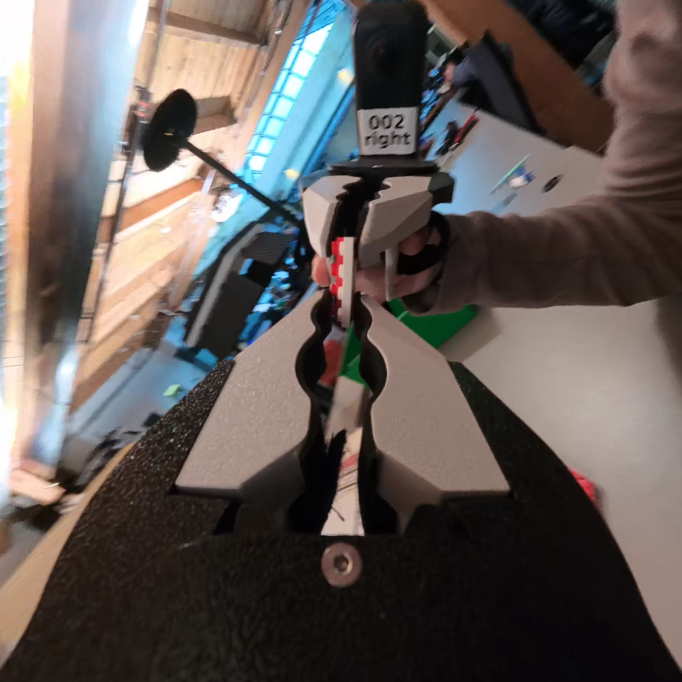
direct distance the pale worktop at pixel (545,385)–point (528,431): 0.364 m
point (589,130) depth estimate: 1.353 m
the green sheet at pixel (432,326)/point (265,665) farther from lens: the green sheet at pixel (432,326)
closest between point (149,33) and the pale worktop at pixel (545,385): the pale worktop at pixel (545,385)
more distant: point (519,481) or point (65,188): point (65,188)
